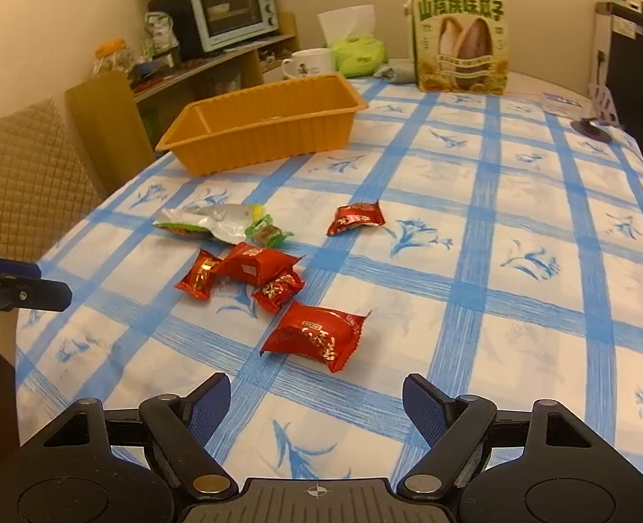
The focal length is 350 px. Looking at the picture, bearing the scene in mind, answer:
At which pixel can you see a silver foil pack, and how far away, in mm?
(209, 220), 350 mm

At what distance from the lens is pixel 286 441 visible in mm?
197

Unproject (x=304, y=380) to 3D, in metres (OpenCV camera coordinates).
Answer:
(-0.011, 0.078, 0.227)

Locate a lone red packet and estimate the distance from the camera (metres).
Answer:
(356, 216), 0.329 metres

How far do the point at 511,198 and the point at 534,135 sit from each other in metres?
0.22

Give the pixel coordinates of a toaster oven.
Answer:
(234, 8)

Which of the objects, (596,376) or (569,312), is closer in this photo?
(596,376)

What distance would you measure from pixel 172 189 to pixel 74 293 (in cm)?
19.8

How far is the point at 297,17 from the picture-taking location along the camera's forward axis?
4.380ft

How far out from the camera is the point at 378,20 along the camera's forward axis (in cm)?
120.4

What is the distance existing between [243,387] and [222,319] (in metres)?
0.07

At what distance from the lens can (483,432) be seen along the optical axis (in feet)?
0.23

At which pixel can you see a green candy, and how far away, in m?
[266, 233], 0.327 m

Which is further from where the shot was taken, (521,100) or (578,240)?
(521,100)

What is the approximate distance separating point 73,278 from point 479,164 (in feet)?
1.67

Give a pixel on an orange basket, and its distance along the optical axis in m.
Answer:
(265, 128), 0.424 m

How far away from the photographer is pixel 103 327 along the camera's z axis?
285 millimetres

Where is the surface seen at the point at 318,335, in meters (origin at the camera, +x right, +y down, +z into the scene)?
(-0.002, 0.045, 0.219)

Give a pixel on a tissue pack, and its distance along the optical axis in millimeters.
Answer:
(359, 51), 741 millimeters

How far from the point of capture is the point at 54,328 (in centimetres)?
29.3

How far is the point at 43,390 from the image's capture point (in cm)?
23.6

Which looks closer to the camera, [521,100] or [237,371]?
[237,371]

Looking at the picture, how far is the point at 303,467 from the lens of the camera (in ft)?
0.60
